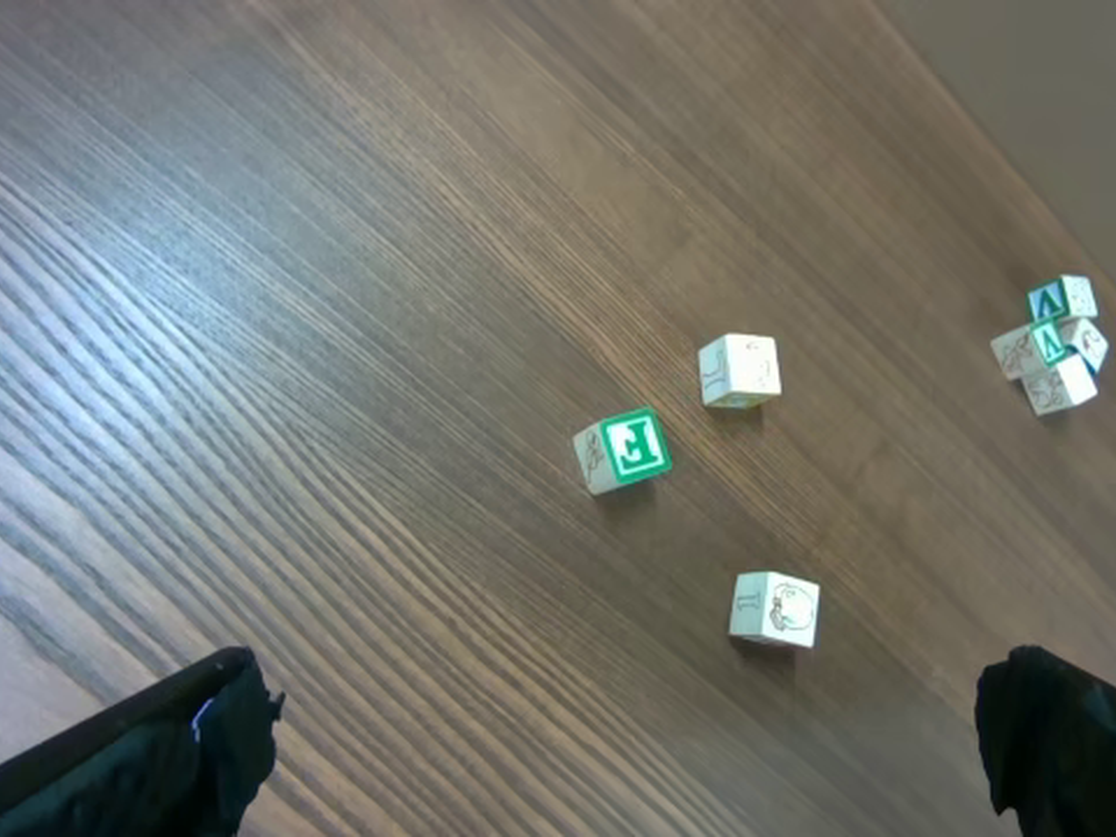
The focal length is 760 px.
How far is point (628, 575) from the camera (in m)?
0.352
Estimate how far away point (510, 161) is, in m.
0.377
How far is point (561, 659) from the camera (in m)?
0.329
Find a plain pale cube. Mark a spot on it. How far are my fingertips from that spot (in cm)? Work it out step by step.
Where the fingertips would meet: at (628, 687), depth ≈ 9.5 cm
Plain pale cube: at (777, 601), depth ≈ 34.9 cm
Forward = object depth - fingertip depth = 34.9 - 9.5 = 25.4 cm
Right of the fingertips ≈ 6.6 cm
Down from the fingertips ≈ 5.0 cm
Distance = √(forward² + right² + down²) = √(25.4² + 6.6² + 5.0²) = 26.7 cm
